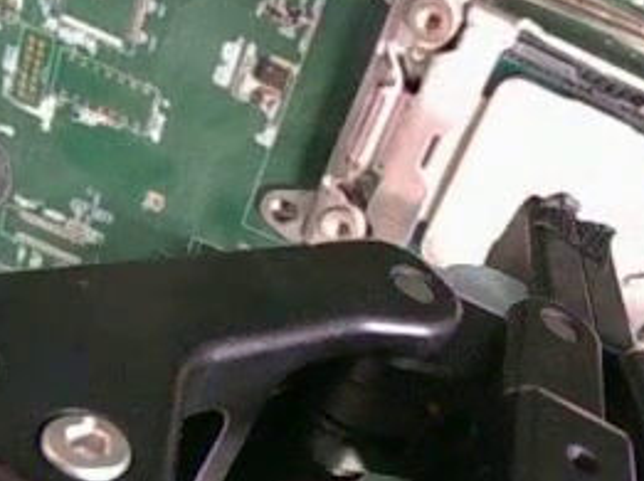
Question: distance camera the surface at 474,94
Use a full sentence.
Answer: Looking through the camera, the surface at 474,94 is about 18 centimetres away.

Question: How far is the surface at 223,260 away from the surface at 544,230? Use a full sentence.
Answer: The distance from the surface at 223,260 to the surface at 544,230 is 7 centimetres.

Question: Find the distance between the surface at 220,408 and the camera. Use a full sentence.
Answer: In this image, the depth of the surface at 220,408 is roughly 9 centimetres.

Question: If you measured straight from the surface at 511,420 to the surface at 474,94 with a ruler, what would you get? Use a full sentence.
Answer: A string stretched from the surface at 511,420 to the surface at 474,94 would measure 10 centimetres.

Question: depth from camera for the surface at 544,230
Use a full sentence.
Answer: The surface at 544,230 lies at roughly 15 centimetres from the camera.

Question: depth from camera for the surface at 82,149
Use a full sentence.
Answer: The photo places the surface at 82,149 at a depth of 21 centimetres.

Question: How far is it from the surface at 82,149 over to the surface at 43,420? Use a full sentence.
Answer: The real-world distance between the surface at 82,149 and the surface at 43,420 is approximately 14 centimetres.

